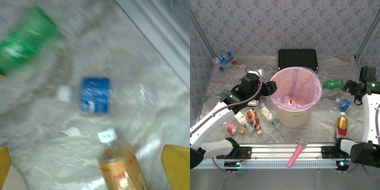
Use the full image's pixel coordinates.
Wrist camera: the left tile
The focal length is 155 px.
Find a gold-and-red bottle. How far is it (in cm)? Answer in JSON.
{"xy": [119, 170], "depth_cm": 23.8}
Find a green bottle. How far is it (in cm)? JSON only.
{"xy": [22, 42], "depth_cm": 27.2}
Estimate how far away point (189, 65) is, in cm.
28.5
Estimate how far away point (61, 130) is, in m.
0.32
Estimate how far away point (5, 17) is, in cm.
33.6
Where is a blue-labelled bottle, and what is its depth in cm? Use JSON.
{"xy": [94, 95], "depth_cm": 24.5}
